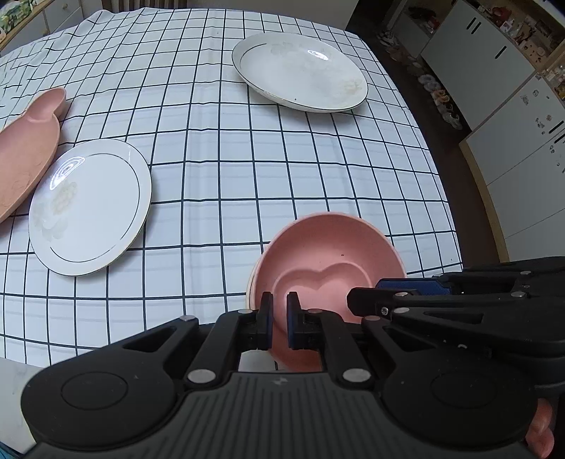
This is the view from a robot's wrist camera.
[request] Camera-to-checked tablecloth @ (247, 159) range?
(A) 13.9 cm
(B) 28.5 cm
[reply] (B)
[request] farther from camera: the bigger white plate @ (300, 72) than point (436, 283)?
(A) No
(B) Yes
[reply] (B)
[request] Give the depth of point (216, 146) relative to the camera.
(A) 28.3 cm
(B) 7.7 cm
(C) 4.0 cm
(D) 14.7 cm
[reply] (A)
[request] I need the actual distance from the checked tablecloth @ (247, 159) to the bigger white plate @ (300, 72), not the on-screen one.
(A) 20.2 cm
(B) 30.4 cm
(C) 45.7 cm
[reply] (A)
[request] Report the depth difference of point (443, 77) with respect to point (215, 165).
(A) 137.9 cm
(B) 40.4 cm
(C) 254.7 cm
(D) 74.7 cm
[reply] (A)
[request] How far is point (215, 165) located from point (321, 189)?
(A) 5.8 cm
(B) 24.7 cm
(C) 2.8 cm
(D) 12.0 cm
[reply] (D)
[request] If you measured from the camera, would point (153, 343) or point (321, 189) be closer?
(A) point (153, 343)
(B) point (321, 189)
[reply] (A)
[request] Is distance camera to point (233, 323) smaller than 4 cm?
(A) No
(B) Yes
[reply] (A)
